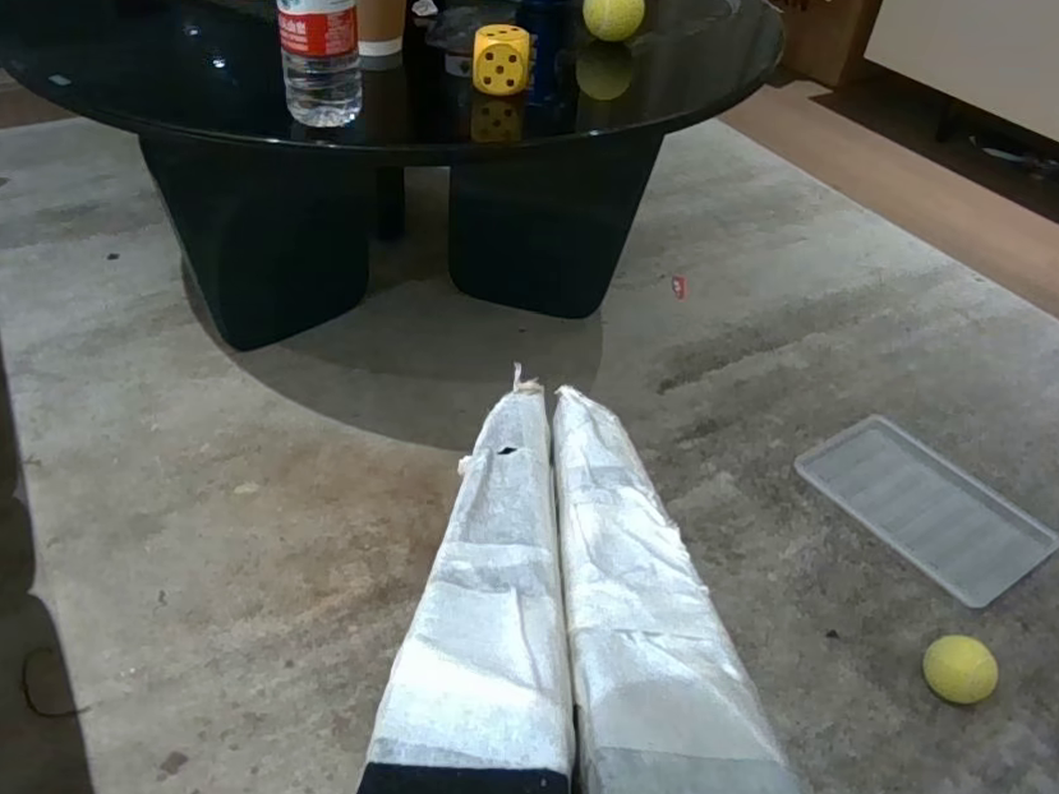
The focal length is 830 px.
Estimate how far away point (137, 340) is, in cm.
119.4
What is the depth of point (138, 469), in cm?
101.3
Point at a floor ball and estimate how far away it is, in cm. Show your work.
Pixel: (958, 666)
Opposite edges: (960, 635), (960, 705)
Size in pixels = 705 - 635 = 70 px
Actual size ≈ 6.8 cm
Depth = focal length * actual size / size in pixels = 830 * 6.8 / 70 = 80.6 cm
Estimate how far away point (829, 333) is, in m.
1.273
